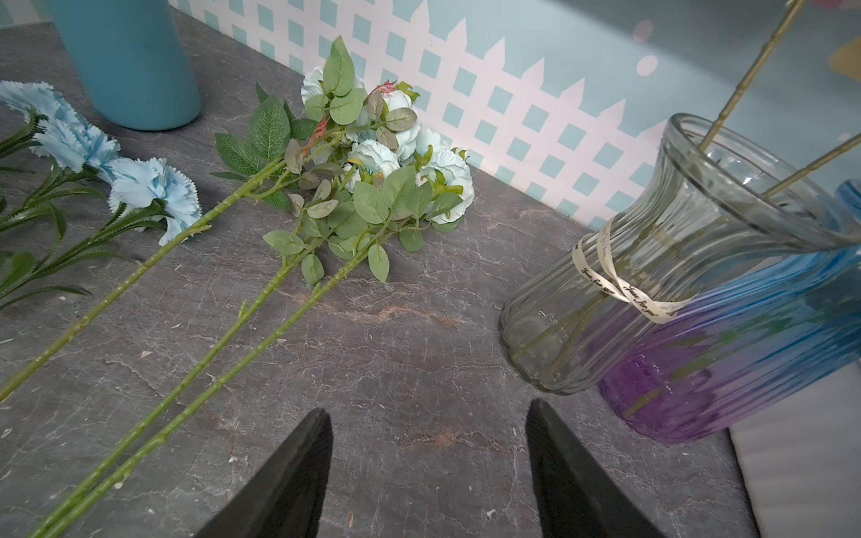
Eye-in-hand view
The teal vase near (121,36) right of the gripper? no
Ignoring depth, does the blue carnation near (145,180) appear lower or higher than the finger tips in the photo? higher
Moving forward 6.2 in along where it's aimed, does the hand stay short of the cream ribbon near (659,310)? no
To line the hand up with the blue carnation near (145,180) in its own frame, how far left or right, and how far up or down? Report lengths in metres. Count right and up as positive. (-0.229, 0.033)
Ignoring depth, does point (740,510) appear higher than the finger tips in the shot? no
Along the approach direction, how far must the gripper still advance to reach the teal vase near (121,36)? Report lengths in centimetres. 27.3
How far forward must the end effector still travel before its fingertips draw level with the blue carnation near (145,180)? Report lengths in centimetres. 18.2
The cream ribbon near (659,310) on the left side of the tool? no
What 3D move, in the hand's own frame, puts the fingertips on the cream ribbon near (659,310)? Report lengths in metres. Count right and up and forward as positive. (0.156, -0.030, 0.104)
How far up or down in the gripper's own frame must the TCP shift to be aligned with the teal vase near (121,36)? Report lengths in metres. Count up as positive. 0.137
